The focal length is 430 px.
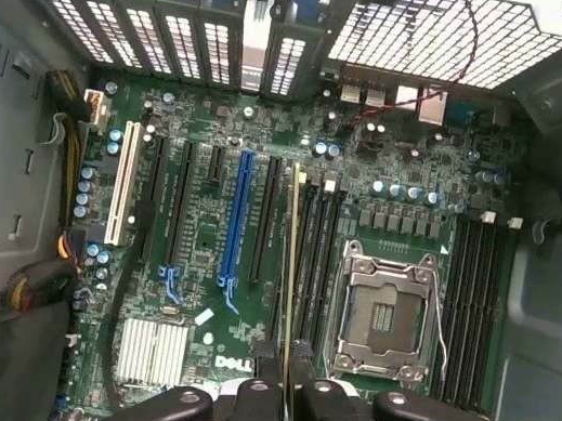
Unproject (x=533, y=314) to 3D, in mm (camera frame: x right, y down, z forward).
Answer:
(176, 73, 304)

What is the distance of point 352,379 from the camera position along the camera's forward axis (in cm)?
30.9

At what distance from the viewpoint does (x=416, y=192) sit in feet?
1.034

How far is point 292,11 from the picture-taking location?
206mm

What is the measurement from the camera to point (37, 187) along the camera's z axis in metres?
0.254

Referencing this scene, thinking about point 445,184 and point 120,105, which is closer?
point 120,105

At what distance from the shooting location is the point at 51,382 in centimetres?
25.5

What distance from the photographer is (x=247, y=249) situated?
0.307m

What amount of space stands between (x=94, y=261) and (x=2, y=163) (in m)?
0.100

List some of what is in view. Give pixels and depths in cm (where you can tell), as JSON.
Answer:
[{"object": "ram", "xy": [292, 271]}, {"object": "bare CPU socket", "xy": [384, 316], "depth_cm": 31.2}]

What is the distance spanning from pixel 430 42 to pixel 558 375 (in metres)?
0.217

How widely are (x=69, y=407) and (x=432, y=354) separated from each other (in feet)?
0.865

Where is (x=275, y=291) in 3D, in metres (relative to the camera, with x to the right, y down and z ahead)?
(-0.004, 0.059, 0.307)

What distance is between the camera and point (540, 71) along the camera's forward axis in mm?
254

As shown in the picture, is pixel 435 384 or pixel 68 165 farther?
pixel 435 384

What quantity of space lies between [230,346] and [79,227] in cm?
13.7

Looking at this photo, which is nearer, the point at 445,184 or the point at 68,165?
the point at 68,165

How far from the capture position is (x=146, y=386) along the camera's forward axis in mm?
290
